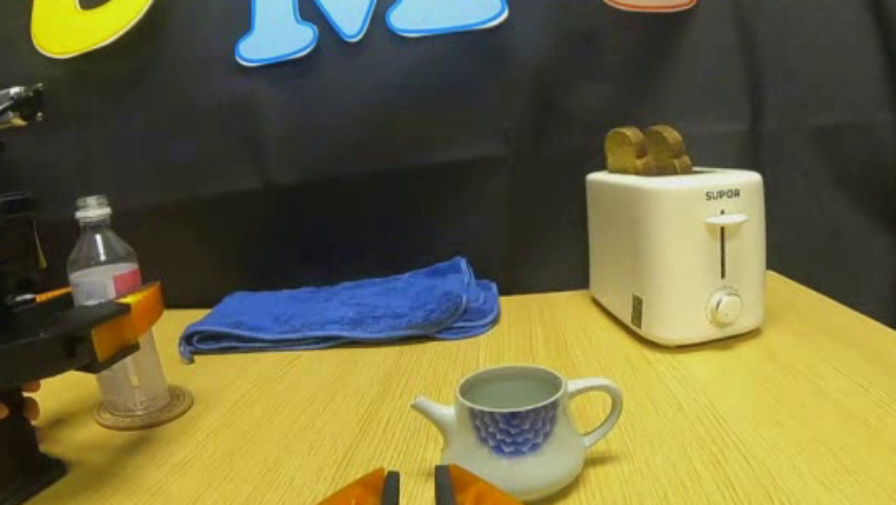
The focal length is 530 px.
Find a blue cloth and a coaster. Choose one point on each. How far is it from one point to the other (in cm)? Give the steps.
Blue cloth: pixel (427, 302), depth: about 57.7 cm
Coaster: pixel (182, 399), depth: about 41.5 cm
Difference in the image plane: about 23.3 cm
Depth difference = 57.7 - 41.5 = 16.2 cm
Total distance = sqrt(difference in the image plane^2 + depth difference^2) = sqrt(23.3^2 + 16.2^2) = 28.4 cm
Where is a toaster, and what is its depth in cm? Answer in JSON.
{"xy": [670, 224], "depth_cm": 40.2}
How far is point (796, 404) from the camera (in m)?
0.28
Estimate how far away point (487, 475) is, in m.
0.25
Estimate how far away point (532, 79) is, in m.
0.62
